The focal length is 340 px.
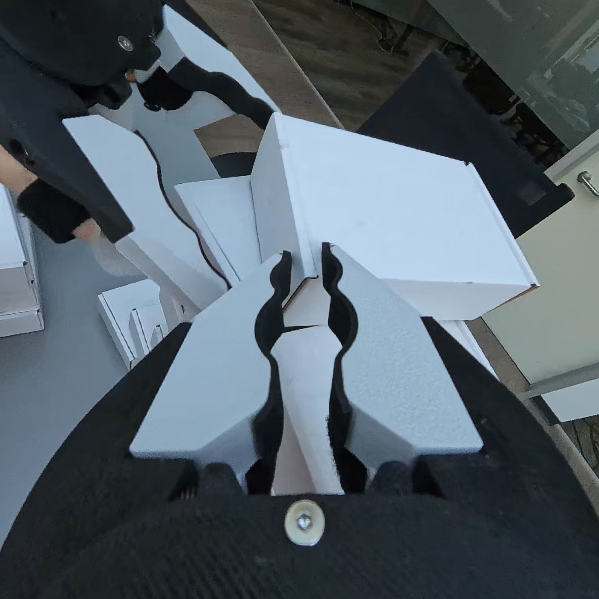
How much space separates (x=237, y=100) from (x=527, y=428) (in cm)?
20.8

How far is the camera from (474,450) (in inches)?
2.52

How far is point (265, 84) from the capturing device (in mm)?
2449

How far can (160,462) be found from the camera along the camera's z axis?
0.065m

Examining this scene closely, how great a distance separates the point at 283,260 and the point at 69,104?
3.47 inches

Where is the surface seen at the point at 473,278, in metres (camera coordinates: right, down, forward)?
(0.095, -0.012, 0.182)

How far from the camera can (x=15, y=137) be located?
10.5 cm

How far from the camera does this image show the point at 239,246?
19.5 cm

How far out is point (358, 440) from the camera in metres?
0.072

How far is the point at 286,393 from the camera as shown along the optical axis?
0.164 meters

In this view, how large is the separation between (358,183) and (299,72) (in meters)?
3.188

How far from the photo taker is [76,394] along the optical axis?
45.4cm

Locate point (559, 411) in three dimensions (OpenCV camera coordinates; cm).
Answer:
(148.1, 62.5, 192.3)

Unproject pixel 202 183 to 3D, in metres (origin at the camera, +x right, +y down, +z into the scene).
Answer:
(-0.058, -0.072, 0.208)

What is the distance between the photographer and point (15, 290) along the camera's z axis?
1.237ft
